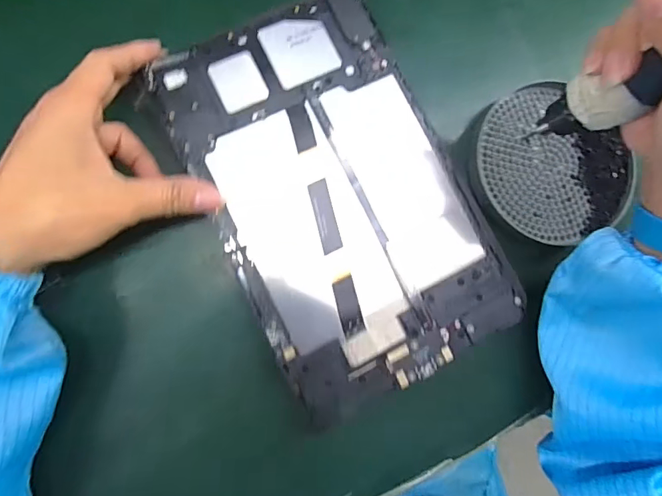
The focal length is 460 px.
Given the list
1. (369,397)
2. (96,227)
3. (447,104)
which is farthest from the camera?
(447,104)

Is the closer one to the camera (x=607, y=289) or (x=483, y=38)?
(x=607, y=289)

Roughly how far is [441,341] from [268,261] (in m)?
0.114

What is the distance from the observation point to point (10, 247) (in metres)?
0.205

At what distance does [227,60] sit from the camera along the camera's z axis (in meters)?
0.273

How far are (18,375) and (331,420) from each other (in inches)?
6.22

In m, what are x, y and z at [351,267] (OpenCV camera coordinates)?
(0.013, 0.011, 0.280)

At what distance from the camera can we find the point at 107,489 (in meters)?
0.283

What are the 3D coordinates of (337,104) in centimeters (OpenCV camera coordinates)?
(0.4, -9.1, 28.3)

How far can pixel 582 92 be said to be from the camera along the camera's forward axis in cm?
21.9

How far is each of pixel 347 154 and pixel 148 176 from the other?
12.1 cm

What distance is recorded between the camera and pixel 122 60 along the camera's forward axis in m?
0.244

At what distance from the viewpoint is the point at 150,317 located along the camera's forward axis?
0.947 feet

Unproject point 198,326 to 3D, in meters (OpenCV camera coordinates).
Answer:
(-0.083, 0.048, 0.294)

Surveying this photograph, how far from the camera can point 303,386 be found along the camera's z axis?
26.9 centimetres

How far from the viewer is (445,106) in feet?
1.042

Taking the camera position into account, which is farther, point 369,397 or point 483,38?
point 483,38

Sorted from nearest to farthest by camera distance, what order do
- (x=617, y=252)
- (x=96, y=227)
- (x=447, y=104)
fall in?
(x=96, y=227) → (x=617, y=252) → (x=447, y=104)

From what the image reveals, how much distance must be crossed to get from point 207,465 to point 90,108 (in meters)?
0.215

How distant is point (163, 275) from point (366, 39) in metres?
0.197

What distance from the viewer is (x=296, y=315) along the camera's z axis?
0.890ft

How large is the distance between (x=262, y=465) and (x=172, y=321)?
0.102 meters

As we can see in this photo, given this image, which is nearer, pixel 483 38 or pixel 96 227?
pixel 96 227
